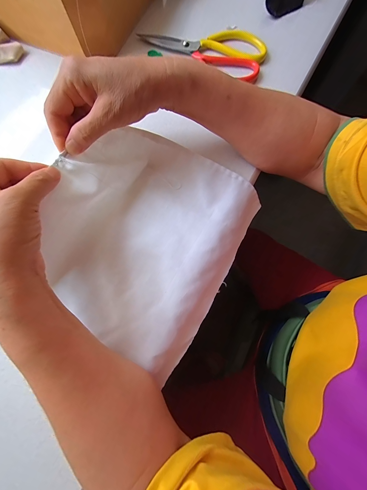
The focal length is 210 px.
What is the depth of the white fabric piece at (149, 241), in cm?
25.0
